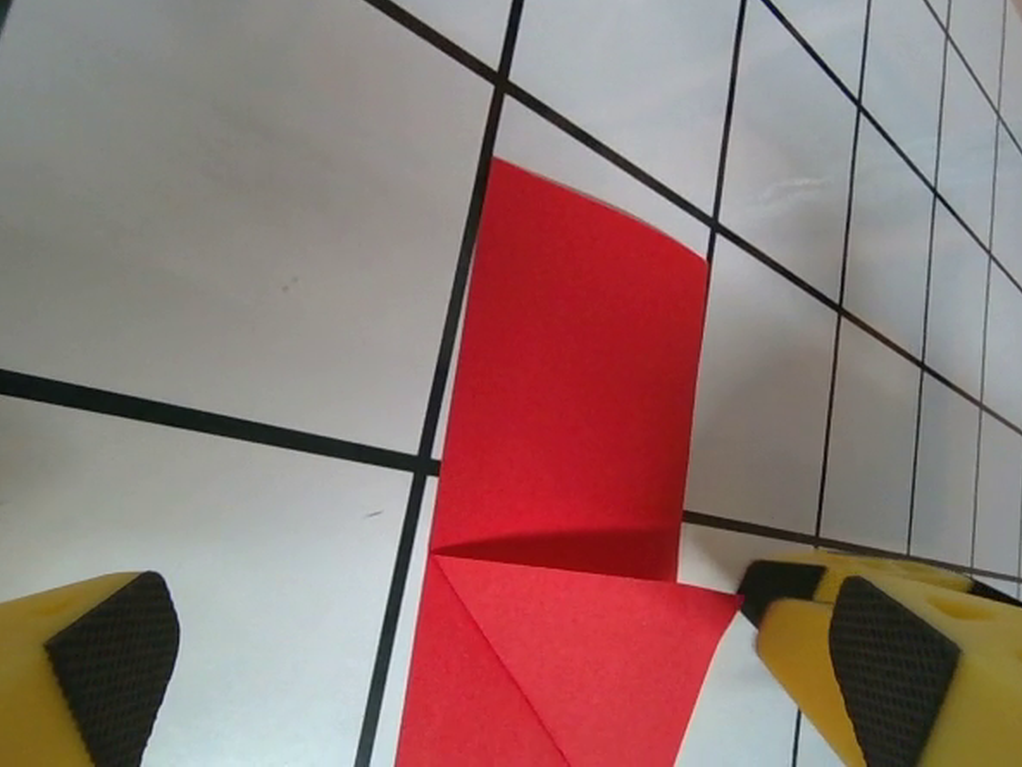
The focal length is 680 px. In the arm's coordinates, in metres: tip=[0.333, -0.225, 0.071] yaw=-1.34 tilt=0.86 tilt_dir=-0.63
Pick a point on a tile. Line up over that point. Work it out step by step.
Tile: pixel (195, 197)
Spot straight below the gripper: (304, 535)
Gap right in the picture ≈ -0.023 m
Gap up in the picture ≈ 0.066 m
Picture right, in the arm's axes = (cos(yaw), sin(yaw)) = (cos(-1.34), sin(-1.34)) = (0.229, -0.973)
Picture up, in the arm's axes = (-sin(yaw), cos(yaw)) = (0.973, 0.229)
Move = gap right × picture right + gap up × picture up = -0.023 × (0.229, -0.973) + 0.066 × (0.973, 0.229) = (0.059, 0.037) m
Goal = tip + move = (0.333, -0.225) + (0.059, 0.037) = (0.392, -0.188) m
Length of the move = √(0.059² + 0.037²) = 0.070 m
Lined up before the move (within 0.02 m)? 0.070 ≥ 0.02, so no
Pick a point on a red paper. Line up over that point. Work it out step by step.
Red paper: pixel (562, 650)
Spot straight below the gripper: (304, 535)
Gap right in the picture ≈ 0.075 m
Gap up in the picture ≈ -0.041 m
Picture right, in the arm's axes = (cos(yaw), sin(yaw)) = (cos(-1.34), sin(-1.34)) = (0.229, -0.973)
Picture up, in the arm's axes = (-sin(yaw), cos(yaw)) = (0.973, 0.229)
Move = gap right × picture right + gap up × picture up = 0.075 × (0.229, -0.973) + (-0.041) × (0.973, 0.229) = (-0.023, -0.082) m
Goal = tip + move = (0.333, -0.225) + (-0.023, -0.082) = (0.310, -0.307) m
Length of the move = √((-0.023)² + (-0.082)²) = 0.085 m
Lined up before the move (within 0.02 m)? 0.085 ≥ 0.02, so no
